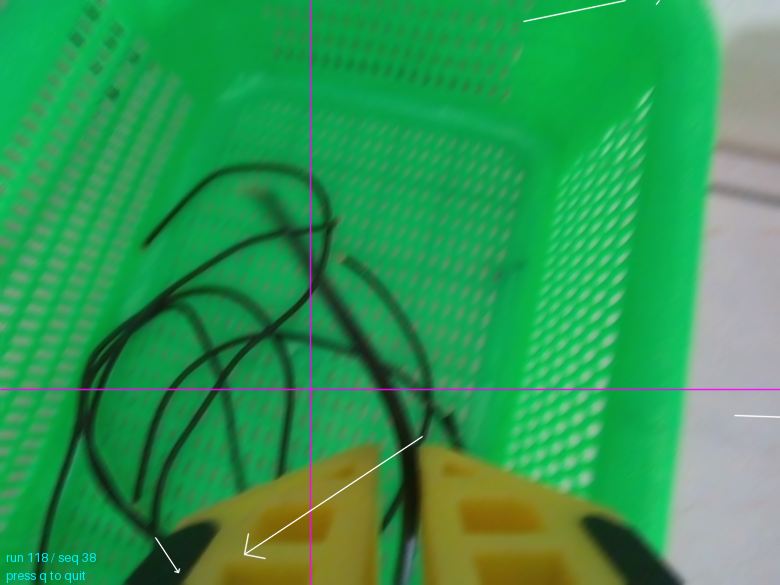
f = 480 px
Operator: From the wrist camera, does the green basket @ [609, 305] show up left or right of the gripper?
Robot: right
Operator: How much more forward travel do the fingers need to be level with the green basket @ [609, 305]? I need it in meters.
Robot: 0.073
